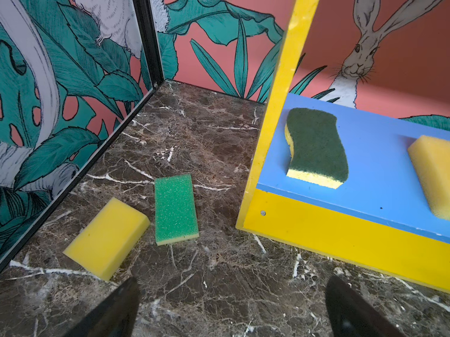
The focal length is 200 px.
Question: Which direction in the camera image, left or right, would you advise sending the gripper so it ends up farther from the loose yellow sponge at (x=107, y=238)?
(A) left
(B) right
Answer: (B) right

Question: From the camera's view, which side of the green sponge at (x=175, y=208) should I push, left or right, to slide it toward the loose yellow sponge at (x=107, y=238)?
(A) right
(B) left
Answer: (A) right

Question: Would a small leftward step of the gripper, as seen by the wrist camera, shrink its side-to-side gap to the green sponge at (x=175, y=208)?
(A) no
(B) yes
Answer: (B) yes

